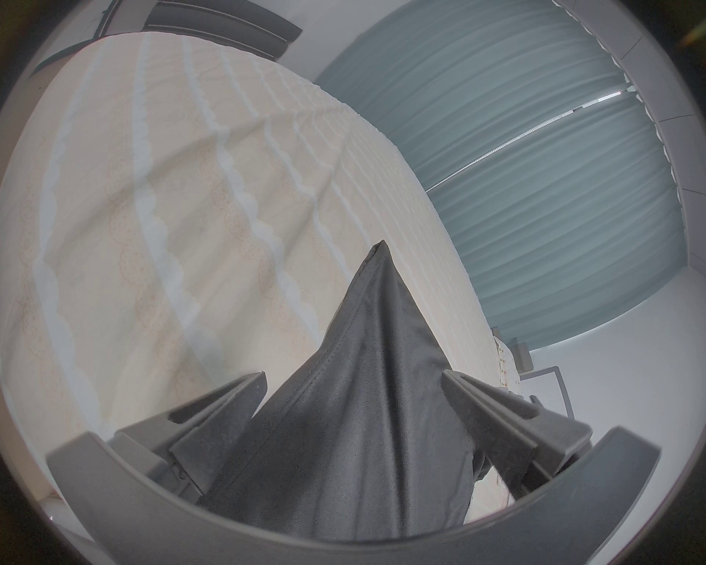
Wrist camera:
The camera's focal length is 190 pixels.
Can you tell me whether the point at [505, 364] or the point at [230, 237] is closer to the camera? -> The point at [230, 237] sits closer.
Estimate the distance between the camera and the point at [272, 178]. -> 166 millimetres from the camera.
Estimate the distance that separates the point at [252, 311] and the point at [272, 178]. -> Somewhere around 133 millimetres.
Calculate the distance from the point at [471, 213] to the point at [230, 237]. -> Somewhere around 1559 millimetres.
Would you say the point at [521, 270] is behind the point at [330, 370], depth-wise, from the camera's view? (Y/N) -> Y
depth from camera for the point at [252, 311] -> It's roughly 113 millimetres from the lens.
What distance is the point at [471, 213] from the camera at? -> Close to 1235 millimetres.
